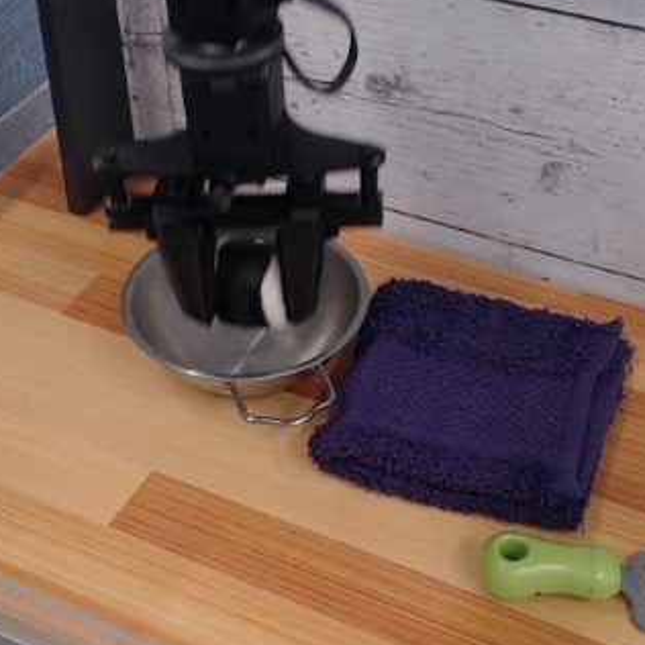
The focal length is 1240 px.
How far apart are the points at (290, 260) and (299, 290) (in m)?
0.014
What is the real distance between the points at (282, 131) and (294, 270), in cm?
5.0
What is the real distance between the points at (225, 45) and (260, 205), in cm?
6.5
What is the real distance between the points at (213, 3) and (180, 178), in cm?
7.5
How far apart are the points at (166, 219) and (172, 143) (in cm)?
2.8
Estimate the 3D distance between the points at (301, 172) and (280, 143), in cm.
1.8
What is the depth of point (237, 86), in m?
0.405
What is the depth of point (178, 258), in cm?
44.9
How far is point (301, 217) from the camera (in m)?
0.434
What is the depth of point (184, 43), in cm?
39.9
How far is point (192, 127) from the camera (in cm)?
41.6
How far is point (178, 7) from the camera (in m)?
0.391
